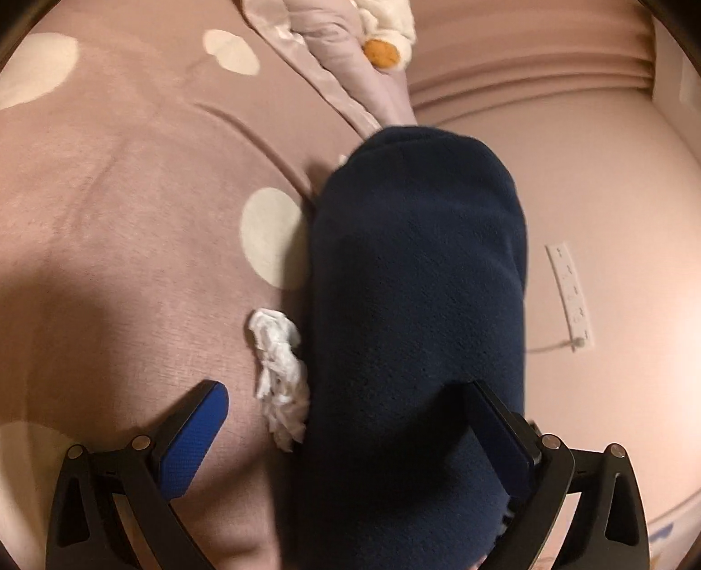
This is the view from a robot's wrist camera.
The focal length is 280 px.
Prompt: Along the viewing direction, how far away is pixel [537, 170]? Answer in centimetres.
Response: 98.3

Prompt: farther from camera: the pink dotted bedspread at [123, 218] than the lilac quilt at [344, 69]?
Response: no

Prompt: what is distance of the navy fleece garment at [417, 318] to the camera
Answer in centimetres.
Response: 11.8

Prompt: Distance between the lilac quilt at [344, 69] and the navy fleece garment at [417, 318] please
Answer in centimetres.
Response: 43.9

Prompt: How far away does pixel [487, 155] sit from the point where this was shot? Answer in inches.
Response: 5.7

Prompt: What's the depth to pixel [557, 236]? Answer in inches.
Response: 34.3

